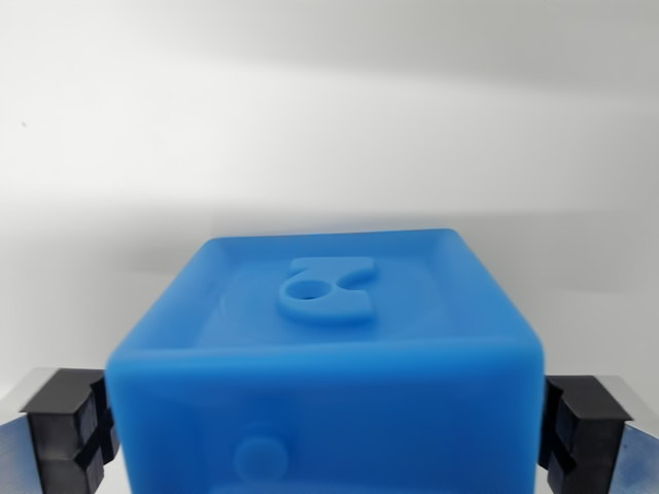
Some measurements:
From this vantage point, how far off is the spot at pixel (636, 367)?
0.117 metres
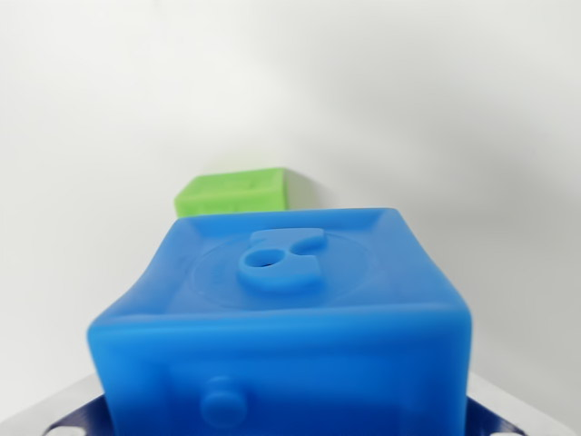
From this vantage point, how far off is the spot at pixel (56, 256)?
0.288 metres
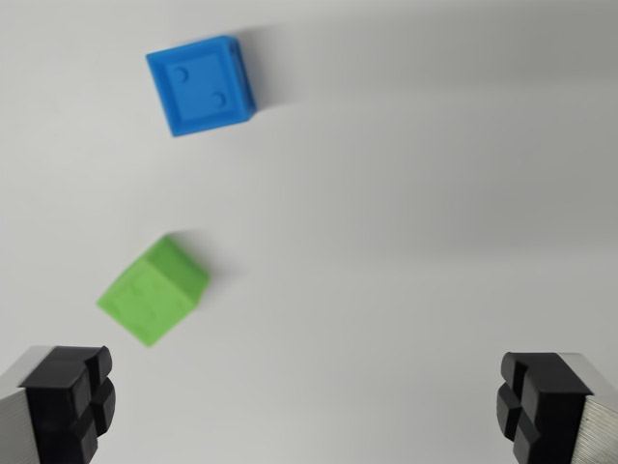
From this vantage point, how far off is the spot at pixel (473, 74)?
0.366 metres
